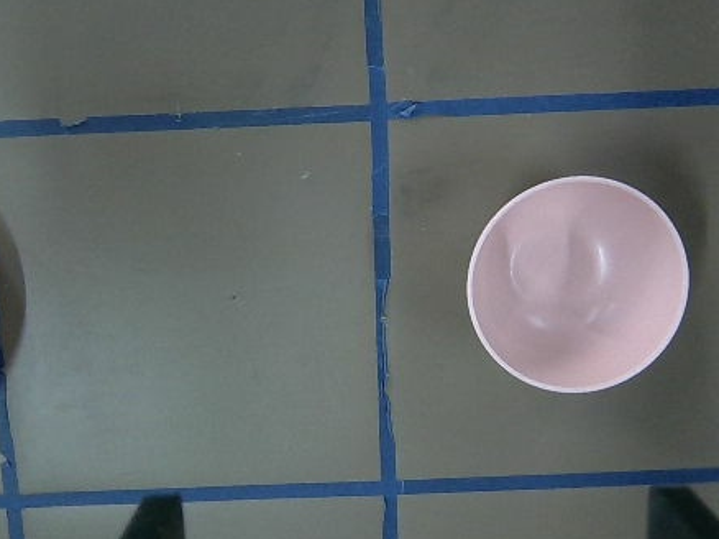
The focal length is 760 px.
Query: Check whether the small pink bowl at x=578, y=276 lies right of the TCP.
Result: Yes.
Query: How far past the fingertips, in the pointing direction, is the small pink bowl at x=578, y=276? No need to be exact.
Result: Around 30 centimeters forward.
